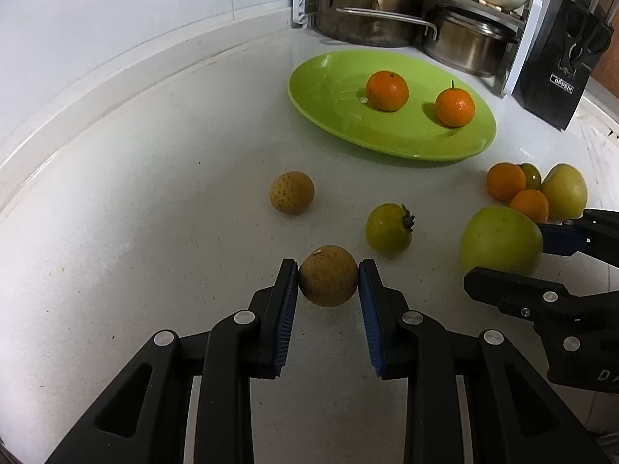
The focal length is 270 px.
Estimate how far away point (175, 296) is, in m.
0.13
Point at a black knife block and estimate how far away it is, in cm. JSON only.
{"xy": [550, 90], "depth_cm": 27.5}
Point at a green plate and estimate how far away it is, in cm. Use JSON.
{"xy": [327, 88], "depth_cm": 27.0}
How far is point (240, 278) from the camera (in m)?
0.14
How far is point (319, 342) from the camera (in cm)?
12.5
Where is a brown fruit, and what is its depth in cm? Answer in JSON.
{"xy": [329, 271], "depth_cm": 11.1}
